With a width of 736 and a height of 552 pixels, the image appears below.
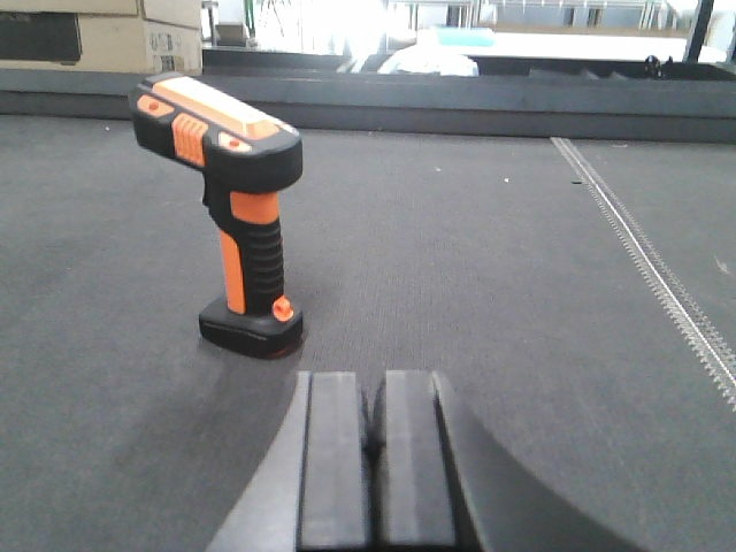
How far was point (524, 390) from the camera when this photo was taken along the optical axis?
0.39 m

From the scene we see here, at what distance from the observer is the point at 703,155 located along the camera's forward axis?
2.774 feet

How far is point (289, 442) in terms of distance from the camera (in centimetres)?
9.2

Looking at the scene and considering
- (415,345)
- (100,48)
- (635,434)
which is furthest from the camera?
(100,48)

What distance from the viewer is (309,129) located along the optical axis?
3.095ft

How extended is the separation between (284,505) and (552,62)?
6.513 ft

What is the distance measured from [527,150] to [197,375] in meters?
0.64

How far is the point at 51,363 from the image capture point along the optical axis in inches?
15.79

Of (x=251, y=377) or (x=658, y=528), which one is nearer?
(x=658, y=528)

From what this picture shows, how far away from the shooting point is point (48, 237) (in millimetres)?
577

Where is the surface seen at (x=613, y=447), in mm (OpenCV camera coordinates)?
(145, 115, 341)

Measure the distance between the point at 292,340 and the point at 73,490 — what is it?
16.3 cm

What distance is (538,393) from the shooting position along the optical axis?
1.252 ft

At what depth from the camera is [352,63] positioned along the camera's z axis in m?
1.70

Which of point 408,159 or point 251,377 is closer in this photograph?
point 251,377

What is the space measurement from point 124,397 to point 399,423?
32.8 centimetres

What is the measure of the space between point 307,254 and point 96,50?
0.64m

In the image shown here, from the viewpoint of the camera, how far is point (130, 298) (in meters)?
0.48

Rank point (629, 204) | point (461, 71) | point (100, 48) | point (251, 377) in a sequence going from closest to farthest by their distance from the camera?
point (251, 377)
point (629, 204)
point (100, 48)
point (461, 71)

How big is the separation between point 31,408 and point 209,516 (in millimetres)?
153

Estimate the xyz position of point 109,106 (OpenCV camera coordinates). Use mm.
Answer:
(-437, -251, 959)

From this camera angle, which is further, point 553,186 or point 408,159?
point 408,159

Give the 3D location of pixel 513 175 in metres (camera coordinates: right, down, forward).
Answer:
(0.193, -0.108, 0.763)
